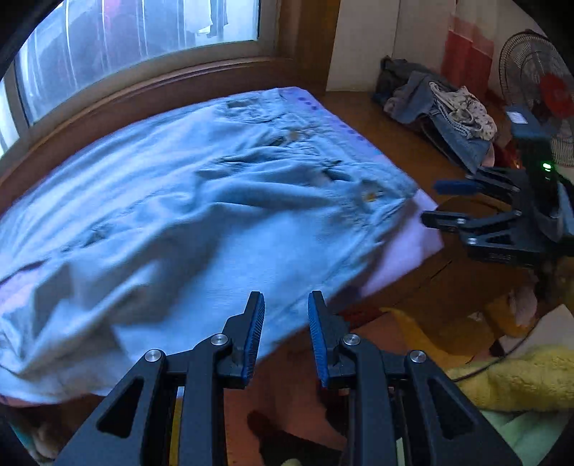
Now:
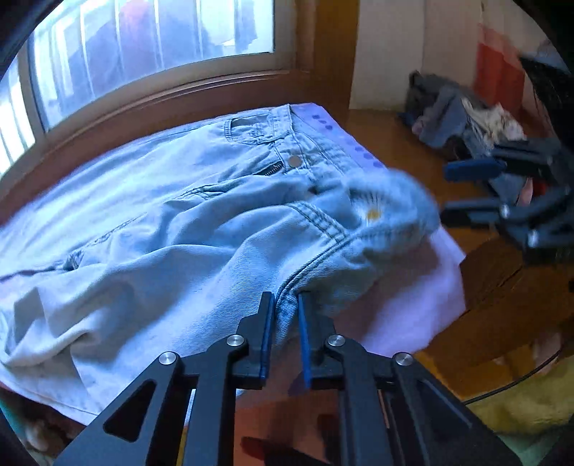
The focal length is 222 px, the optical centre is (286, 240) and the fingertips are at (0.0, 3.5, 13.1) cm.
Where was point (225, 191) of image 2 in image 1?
[246, 161]
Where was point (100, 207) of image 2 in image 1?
[112, 185]
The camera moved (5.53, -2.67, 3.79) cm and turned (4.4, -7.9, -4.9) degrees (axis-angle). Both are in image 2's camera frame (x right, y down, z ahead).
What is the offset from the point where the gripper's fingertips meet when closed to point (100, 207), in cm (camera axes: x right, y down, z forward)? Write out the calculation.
In image 1: (112, 185)
Lens distortion: too large to triangulate
Depth by eye ≈ 21.2 cm
Right of the camera ≈ -24.5 cm
Down from the camera ≈ -4.4 cm
From the fingertips = (right, down, depth) − fingertips = (-24.5, -4.4, 21.2) − (0.0, 3.5, 13.1) = (-24.5, -7.9, 8.1) cm
Between the fingers? no
